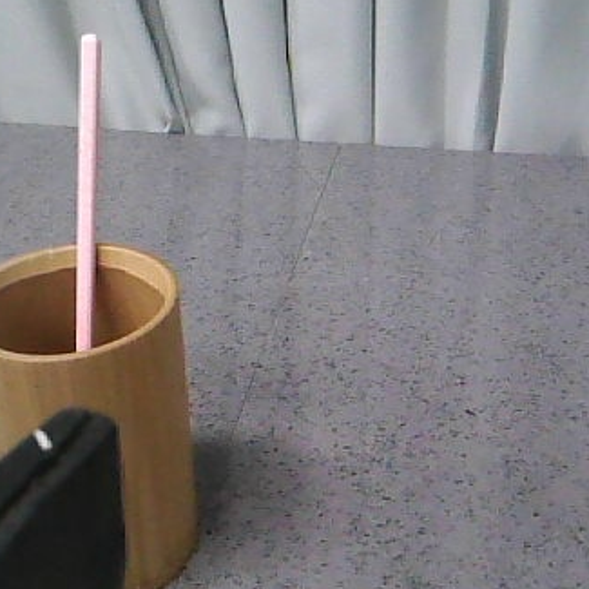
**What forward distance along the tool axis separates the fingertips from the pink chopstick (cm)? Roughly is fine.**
27 cm

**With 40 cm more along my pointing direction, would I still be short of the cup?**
No

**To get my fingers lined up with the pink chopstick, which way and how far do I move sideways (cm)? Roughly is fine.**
Left: 11 cm

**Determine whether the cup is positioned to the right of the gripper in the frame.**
No

